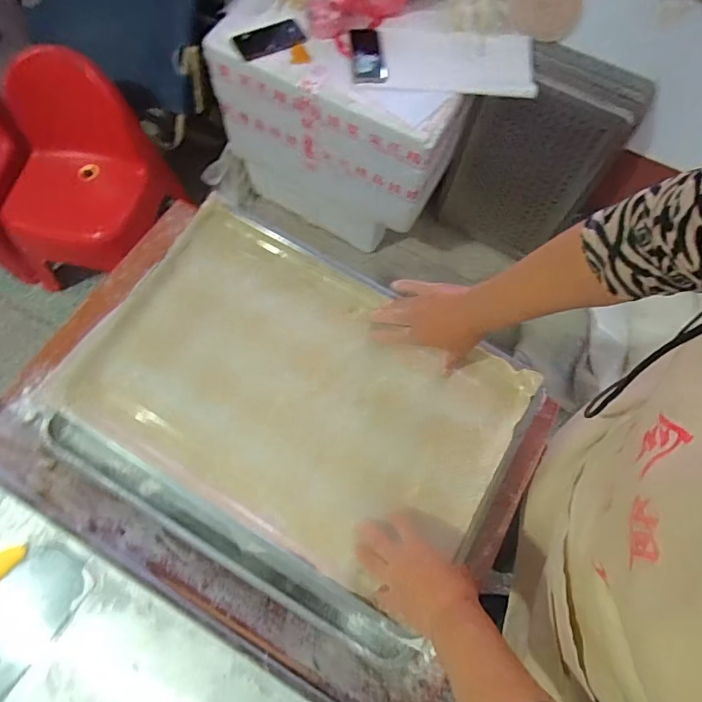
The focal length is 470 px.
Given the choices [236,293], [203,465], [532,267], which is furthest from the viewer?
[236,293]

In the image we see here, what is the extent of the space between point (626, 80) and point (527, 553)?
1057 millimetres

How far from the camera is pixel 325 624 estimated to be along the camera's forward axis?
0.593 m

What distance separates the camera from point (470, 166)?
1.327m

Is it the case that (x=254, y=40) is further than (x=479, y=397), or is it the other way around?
(x=254, y=40)

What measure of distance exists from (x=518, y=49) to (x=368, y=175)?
456 millimetres

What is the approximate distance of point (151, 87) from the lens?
141.6 centimetres

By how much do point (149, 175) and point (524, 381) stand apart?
1.150 metres

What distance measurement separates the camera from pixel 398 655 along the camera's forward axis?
1.925 feet

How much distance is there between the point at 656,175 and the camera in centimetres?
126.1

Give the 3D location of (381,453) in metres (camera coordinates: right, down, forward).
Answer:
(0.043, 0.145, 0.666)

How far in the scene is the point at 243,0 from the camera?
3.571ft

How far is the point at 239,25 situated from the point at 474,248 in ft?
2.988

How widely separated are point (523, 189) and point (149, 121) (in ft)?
3.905

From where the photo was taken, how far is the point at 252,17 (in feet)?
3.516

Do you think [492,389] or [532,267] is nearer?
[532,267]

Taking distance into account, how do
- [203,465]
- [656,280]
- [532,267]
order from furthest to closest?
[203,465] > [532,267] > [656,280]

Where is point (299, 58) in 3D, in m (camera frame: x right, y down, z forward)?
(-0.115, -0.659, 1.060)

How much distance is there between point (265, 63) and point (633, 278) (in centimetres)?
97.0

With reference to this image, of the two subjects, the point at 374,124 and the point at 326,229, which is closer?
the point at 374,124

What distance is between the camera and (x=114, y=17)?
1353 mm

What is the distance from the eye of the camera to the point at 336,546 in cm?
60.5

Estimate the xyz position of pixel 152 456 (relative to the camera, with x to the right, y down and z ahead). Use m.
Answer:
(-0.267, 0.142, 0.634)
